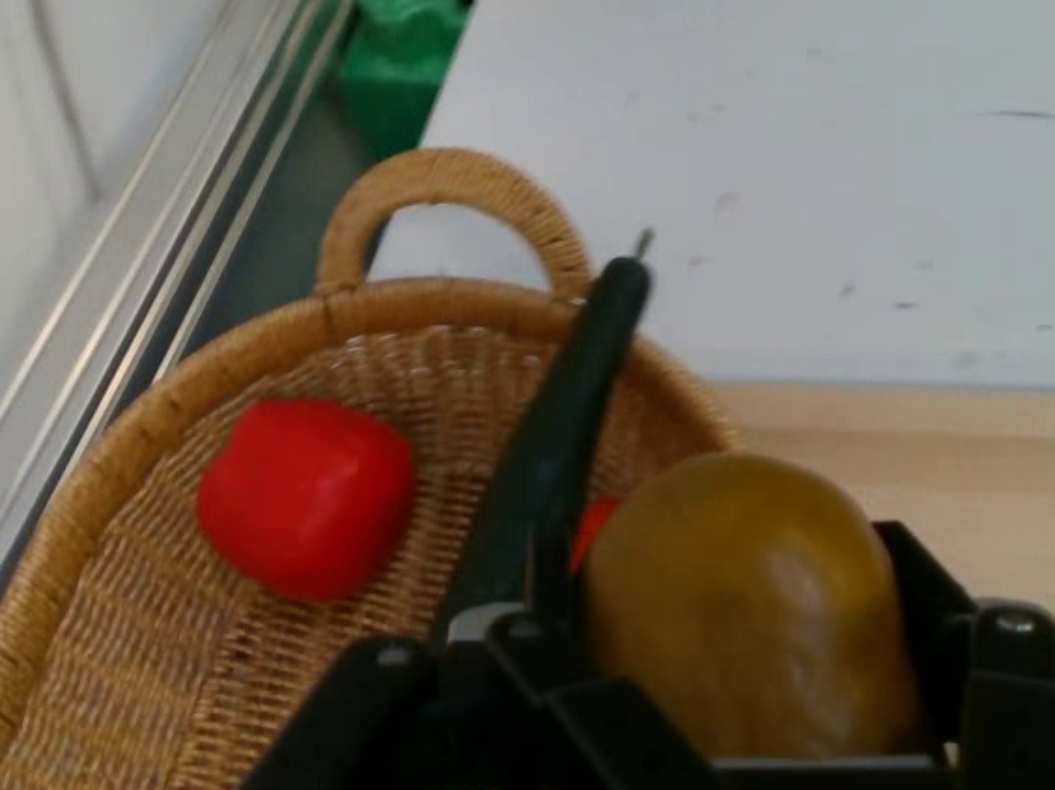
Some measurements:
<question>Is the cutting board @ (990, 473) sitting left or right of the yellow fruit @ (742, 594) in the photo?</question>
<answer>right</answer>
<question>in terms of distance from the camera, is the yellow fruit @ (742, 594) farther or closer than the round red vegetable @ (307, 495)?</question>
<answer>closer</answer>
<question>Based on the image, is the round red vegetable more than 4 centimetres across? Answer yes or no.</question>
<answer>yes</answer>
<question>In this wrist-camera image, is the cutting board @ (990, 473) farther from the camera than the yellow fruit @ (742, 594) or closer to it?</question>
<answer>farther</answer>
<question>To get the round red vegetable over to the cutting board @ (990, 473), would it have to go right or left in the image?</question>
<answer>right</answer>
